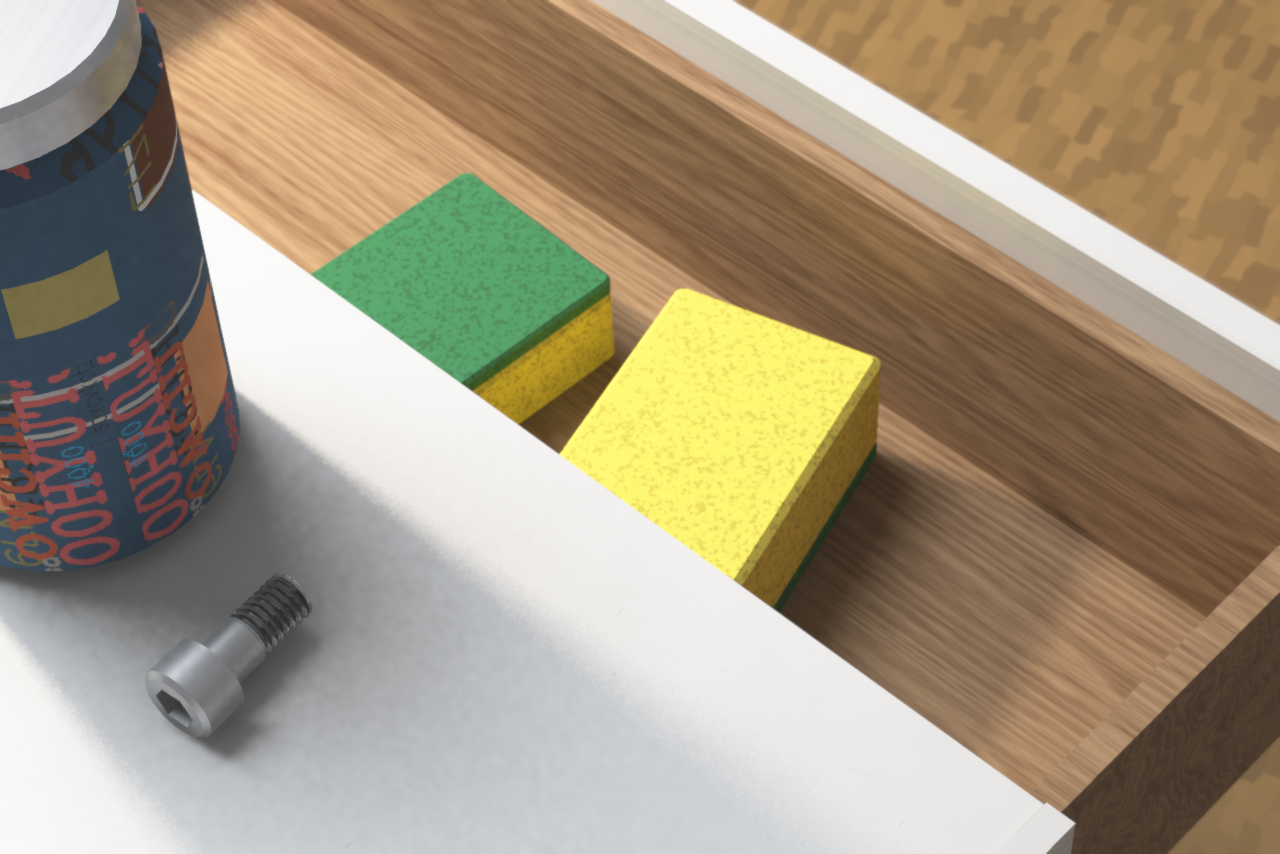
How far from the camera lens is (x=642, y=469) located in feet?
2.384

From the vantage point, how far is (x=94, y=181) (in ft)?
1.804

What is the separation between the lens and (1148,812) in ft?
2.183

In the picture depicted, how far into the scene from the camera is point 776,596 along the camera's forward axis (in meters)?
0.736

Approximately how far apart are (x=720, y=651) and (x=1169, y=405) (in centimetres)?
15.1

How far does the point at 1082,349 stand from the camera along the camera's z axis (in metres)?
0.710

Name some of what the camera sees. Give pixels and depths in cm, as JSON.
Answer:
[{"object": "bolt", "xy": [225, 658], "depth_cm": 59.7}]

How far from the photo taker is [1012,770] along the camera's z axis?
0.711m

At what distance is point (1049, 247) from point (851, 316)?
8.2 centimetres

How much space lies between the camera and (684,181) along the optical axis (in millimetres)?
797

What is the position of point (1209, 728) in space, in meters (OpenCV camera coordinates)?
(0.134, 0.071, 0.667)

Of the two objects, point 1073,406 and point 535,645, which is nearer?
point 535,645

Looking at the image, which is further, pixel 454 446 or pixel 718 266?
pixel 718 266

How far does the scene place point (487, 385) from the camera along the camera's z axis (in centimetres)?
76.7

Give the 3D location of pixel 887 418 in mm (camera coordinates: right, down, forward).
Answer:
(69, -2, 788)

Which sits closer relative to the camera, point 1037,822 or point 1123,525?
point 1037,822

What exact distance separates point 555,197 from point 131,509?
0.262 metres

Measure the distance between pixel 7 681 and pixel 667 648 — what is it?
14.3cm
